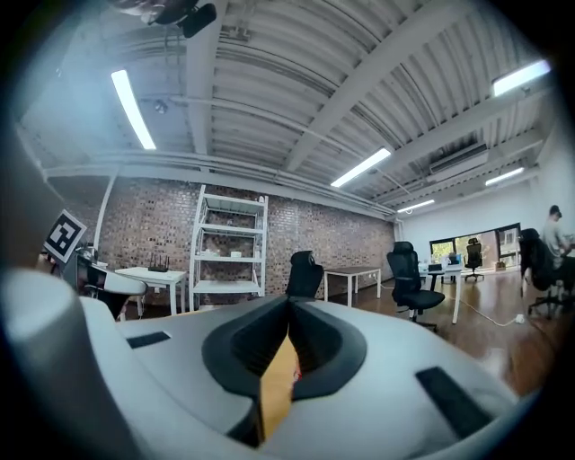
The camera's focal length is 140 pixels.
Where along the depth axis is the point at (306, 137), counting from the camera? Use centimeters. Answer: About 184.0cm
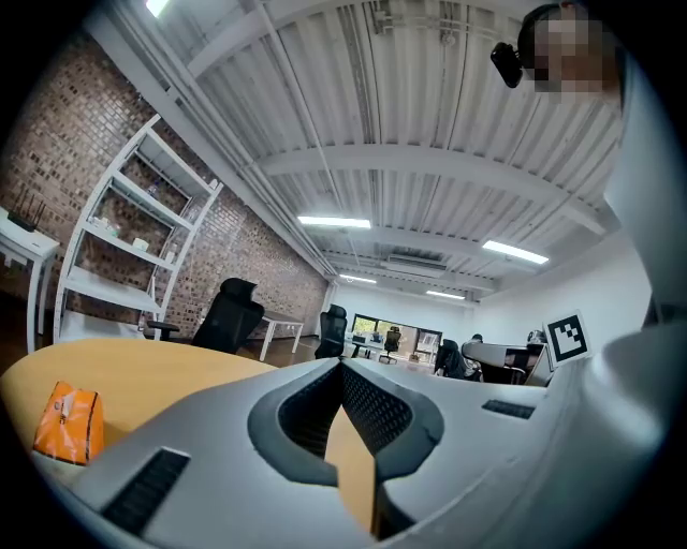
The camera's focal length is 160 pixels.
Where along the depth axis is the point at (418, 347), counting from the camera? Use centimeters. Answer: About 540.1cm
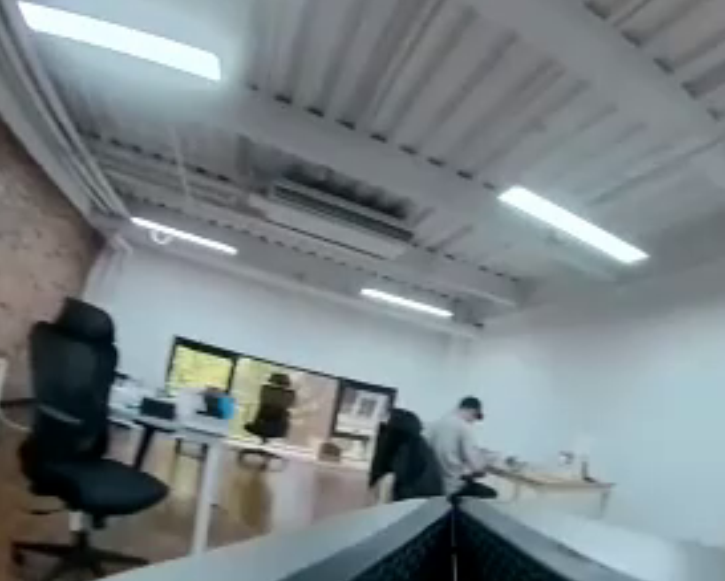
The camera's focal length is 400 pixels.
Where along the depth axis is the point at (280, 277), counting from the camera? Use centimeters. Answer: About 513.4cm
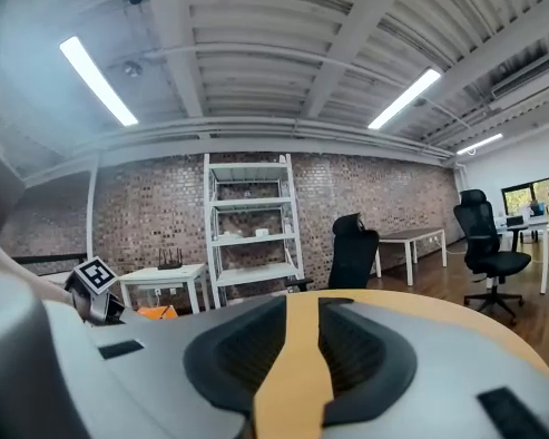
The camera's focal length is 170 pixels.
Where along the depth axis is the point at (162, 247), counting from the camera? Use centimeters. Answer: About 230.1cm
